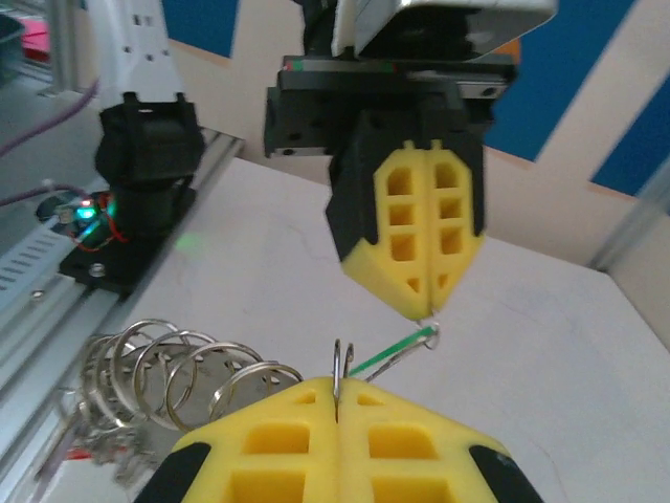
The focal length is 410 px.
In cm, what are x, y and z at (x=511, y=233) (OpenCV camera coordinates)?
(34.4, -3.5, 79.0)

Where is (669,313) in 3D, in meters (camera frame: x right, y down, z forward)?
(0.541, 0.100, 0.655)

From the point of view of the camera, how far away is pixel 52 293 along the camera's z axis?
358 mm

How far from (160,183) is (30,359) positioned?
187 millimetres

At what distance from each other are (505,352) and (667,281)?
0.40 metres

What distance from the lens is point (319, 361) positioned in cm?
39.1

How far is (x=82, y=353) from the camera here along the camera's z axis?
0.33 metres

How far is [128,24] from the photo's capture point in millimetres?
339

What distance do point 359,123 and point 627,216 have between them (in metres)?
0.80

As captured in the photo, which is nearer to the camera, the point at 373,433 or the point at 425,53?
the point at 373,433

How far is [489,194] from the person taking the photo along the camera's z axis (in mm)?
746

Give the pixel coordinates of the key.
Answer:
(398,355)

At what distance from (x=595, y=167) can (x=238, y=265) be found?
631mm

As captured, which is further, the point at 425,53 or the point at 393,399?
the point at 425,53

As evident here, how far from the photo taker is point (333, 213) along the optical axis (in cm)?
17.5

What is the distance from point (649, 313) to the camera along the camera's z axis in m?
0.69

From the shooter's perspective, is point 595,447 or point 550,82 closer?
point 595,447

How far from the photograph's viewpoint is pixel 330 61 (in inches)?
5.80
